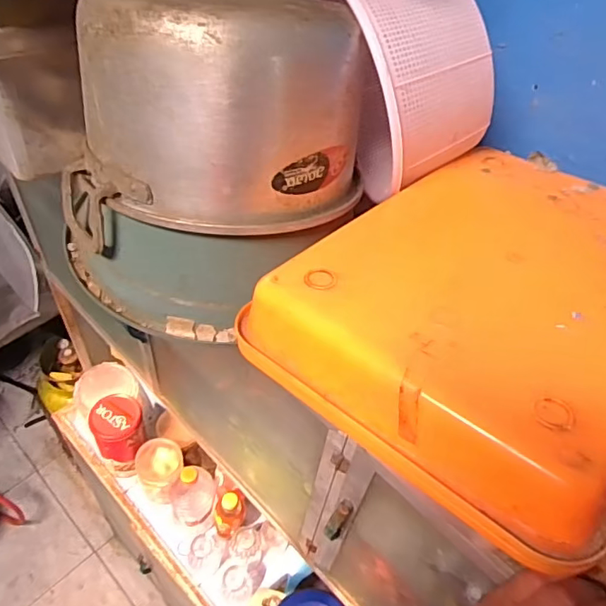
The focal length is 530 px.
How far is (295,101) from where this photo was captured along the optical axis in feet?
1.23

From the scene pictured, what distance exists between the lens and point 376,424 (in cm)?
32.1

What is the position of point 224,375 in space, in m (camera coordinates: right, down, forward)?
(-0.086, 0.080, 0.581)

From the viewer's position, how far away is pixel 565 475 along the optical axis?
0.26m

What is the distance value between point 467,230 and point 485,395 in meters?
0.18

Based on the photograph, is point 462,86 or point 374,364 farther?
point 462,86

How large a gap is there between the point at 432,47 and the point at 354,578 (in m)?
0.55

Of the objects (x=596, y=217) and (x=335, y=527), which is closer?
(x=596, y=217)

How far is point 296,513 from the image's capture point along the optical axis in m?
0.63

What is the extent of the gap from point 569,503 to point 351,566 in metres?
0.39

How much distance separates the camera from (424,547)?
450 mm

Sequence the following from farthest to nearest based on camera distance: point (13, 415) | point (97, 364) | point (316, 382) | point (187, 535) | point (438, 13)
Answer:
point (13, 415)
point (97, 364)
point (187, 535)
point (438, 13)
point (316, 382)

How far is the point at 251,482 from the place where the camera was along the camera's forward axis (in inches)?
27.60

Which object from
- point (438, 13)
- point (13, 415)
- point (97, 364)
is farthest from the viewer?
point (13, 415)

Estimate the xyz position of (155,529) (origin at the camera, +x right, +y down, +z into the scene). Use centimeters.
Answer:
(-30.6, 46.7, 108.7)

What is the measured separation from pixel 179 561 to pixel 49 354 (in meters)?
0.84

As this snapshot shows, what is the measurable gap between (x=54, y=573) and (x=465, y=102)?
1991 millimetres

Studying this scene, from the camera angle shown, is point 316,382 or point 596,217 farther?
point 596,217

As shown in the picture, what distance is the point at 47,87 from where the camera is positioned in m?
0.52

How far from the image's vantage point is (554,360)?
31.3cm

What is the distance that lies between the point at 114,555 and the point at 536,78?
192.4 cm

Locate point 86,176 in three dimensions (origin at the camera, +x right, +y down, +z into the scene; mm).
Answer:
(-184, -108, 447)

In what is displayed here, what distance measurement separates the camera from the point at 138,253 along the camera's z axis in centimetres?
43.1
